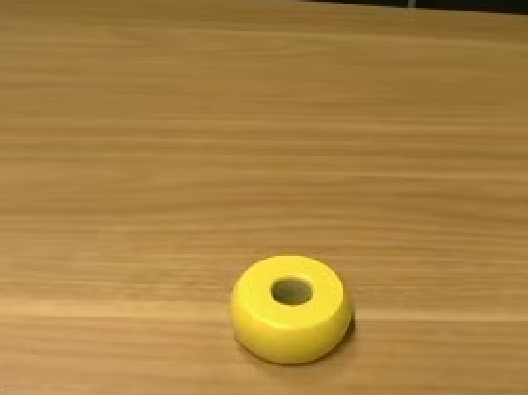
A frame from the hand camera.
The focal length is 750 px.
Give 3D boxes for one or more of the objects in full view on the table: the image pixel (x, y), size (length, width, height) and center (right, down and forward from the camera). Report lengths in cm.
1. yellow ring: [292, 310], [4.3, 4.2, 2.0], [1.1, 4.8, 29.9] cm

